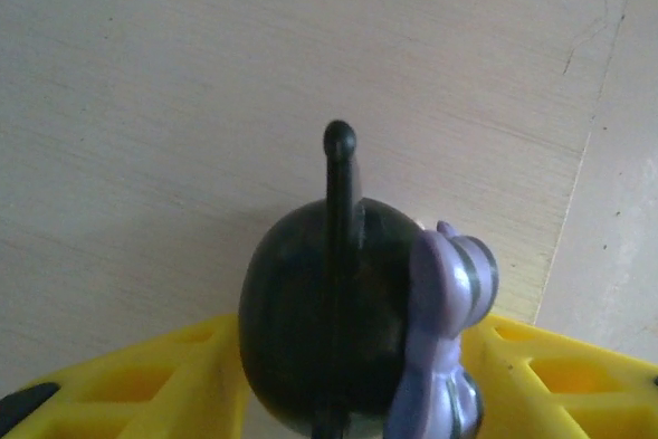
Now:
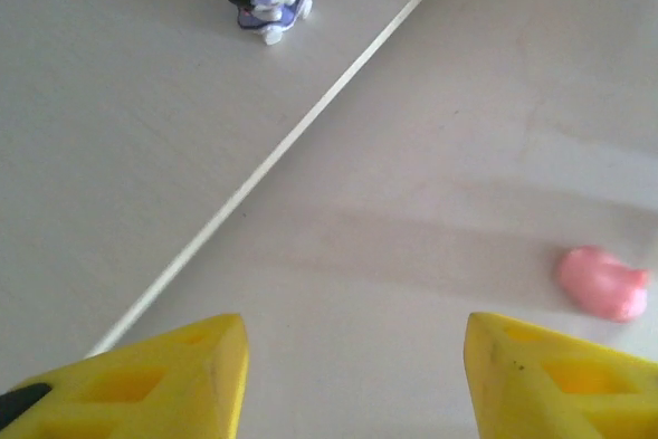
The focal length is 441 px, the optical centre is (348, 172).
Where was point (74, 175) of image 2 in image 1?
out of view
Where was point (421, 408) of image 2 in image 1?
out of view
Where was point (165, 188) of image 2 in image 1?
out of view
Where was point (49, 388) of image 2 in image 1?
on the gripper
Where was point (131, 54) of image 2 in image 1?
out of view
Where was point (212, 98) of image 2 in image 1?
out of view
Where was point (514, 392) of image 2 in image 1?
on the gripper
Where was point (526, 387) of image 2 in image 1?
on the gripper
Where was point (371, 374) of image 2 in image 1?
out of view
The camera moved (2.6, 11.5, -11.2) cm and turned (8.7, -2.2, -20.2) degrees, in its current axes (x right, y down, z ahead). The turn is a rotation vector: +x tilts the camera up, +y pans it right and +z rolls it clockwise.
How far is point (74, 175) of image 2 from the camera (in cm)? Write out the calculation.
Same point in image 1: out of view, so can't triangulate
Estimated depth ≈ 18.5 cm
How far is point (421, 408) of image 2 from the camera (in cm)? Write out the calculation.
Same point in image 1: out of view, so can't triangulate
Estimated depth ≈ 23.0 cm
